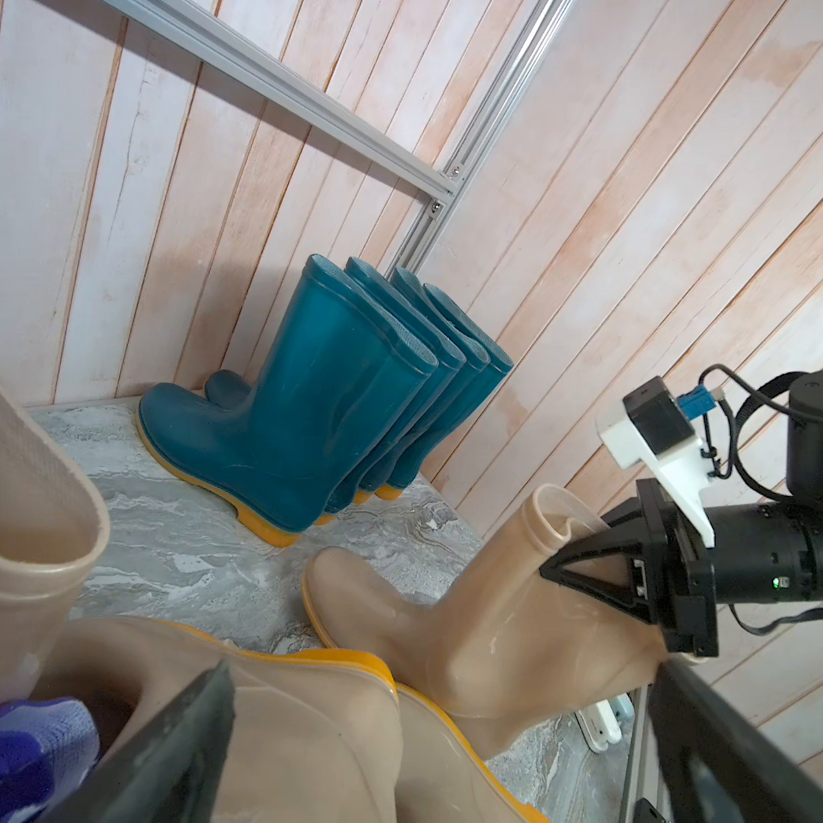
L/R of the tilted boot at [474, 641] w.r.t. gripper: Right.
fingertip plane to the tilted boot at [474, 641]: 18 cm.
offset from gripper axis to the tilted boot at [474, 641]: Right 2 cm; down 21 cm.
